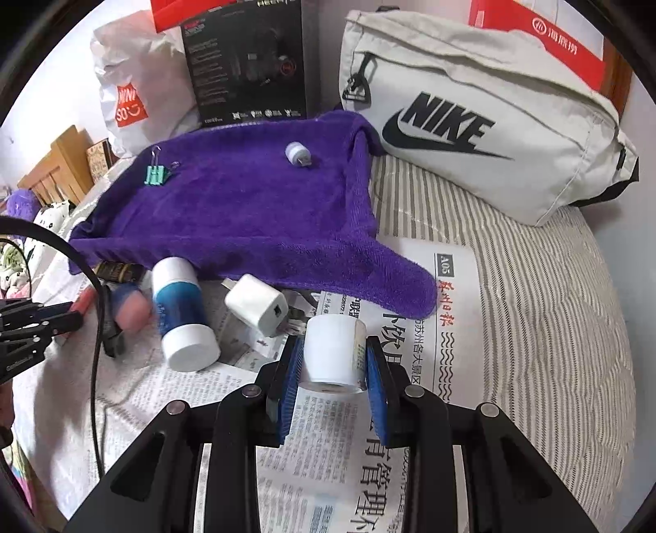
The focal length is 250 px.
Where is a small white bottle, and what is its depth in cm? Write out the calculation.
Pixel: (334, 352)
Edges: (303, 352), (364, 354)
Size in pixels = sqrt((364 - 303)**2 + (354 - 352)**2) = 61 px
Real size ~ 2.5 cm
Distance = focal length * real size / size in pixels = 250 * 2.5 / 61 = 10.2 cm
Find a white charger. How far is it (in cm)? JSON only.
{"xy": [256, 303], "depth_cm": 14.2}
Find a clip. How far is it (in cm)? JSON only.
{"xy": [156, 174], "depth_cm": 25.4}
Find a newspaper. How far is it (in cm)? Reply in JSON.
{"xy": [328, 451], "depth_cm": 11.6}
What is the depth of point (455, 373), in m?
0.14
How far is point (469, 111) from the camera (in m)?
0.18
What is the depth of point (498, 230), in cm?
21.2
